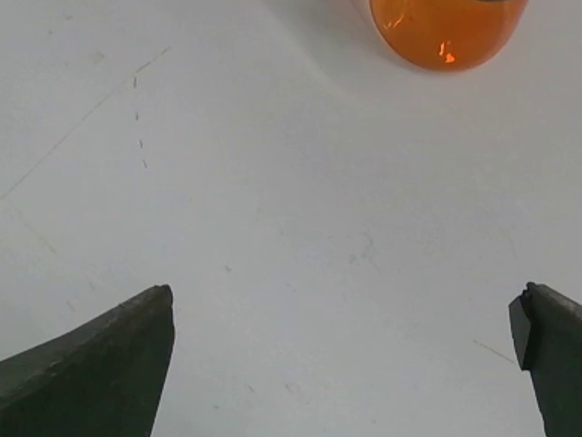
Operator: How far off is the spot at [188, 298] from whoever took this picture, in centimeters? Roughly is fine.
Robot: 32 cm
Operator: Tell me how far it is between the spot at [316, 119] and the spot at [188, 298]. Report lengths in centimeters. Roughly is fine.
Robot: 12 cm
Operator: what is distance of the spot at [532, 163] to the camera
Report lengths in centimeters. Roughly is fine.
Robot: 34 cm
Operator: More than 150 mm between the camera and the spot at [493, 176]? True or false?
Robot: true
